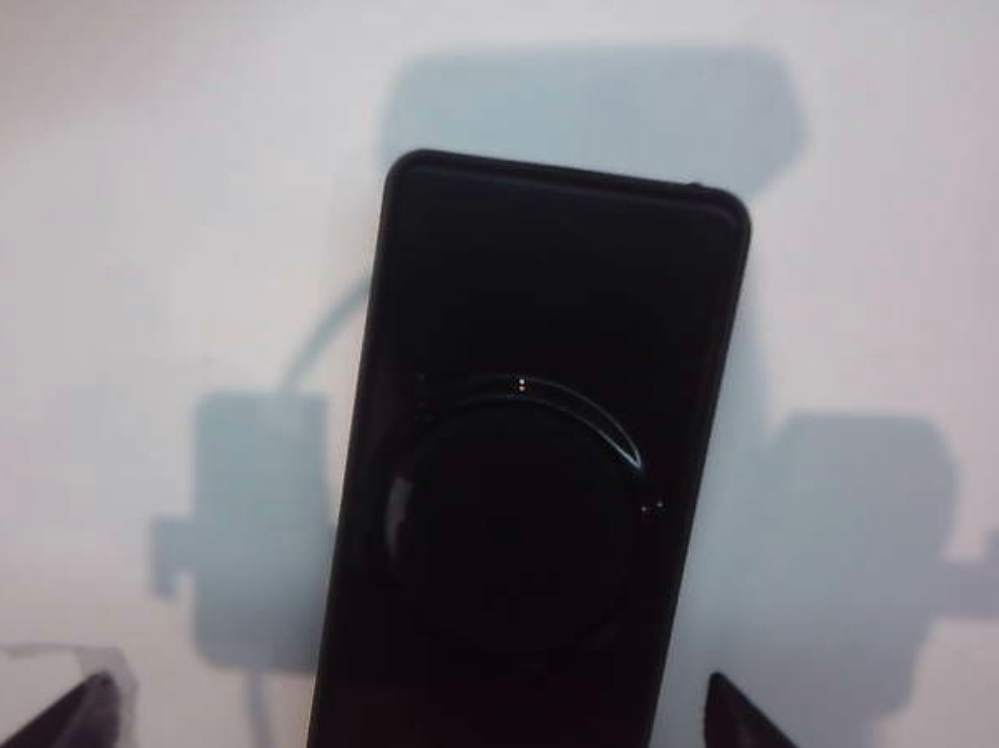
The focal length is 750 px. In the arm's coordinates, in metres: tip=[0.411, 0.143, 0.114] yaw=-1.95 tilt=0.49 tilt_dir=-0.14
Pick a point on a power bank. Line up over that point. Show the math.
Power bank: pixel (535, 465)
Spot straight below the gripper: (472, 561)
Error right in the picture: about 0.012 m
Error up in the picture: about 0.020 m
Picture right, in the arm's axes = (cos(yaw), sin(yaw)) = (cos(-1.95), sin(-1.95)) = (-0.370, -0.929)
Picture up, in the arm's axes = (-sin(yaw), cos(yaw)) = (0.929, -0.370)
Move = error right * picture right + error up * picture up = 0.012 * (-0.370, -0.929) + 0.020 * (0.929, -0.370) = (0.014, -0.019) m
Target = tip + move = (0.411, 0.143) + (0.014, -0.019) = (0.425, 0.124) m
Distance to move = sqrt(0.014^2 + (-0.019)^2) = 0.024 m
Lined up before the move (within 0.02 m)? 0.024 >= 0.02, so no
